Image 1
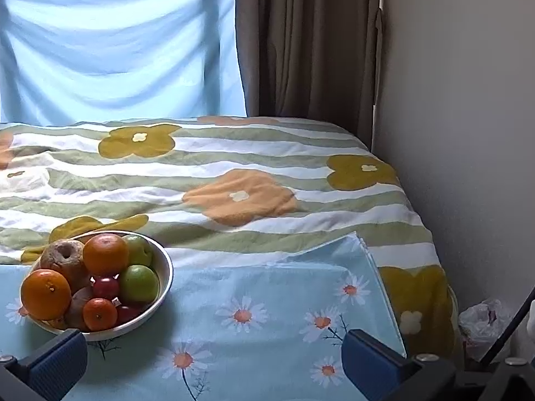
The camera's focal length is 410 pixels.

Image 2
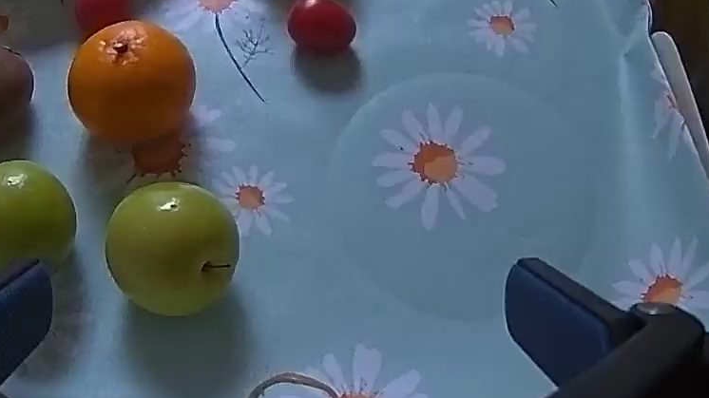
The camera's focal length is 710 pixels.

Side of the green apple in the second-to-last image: left.
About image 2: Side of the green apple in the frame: left.
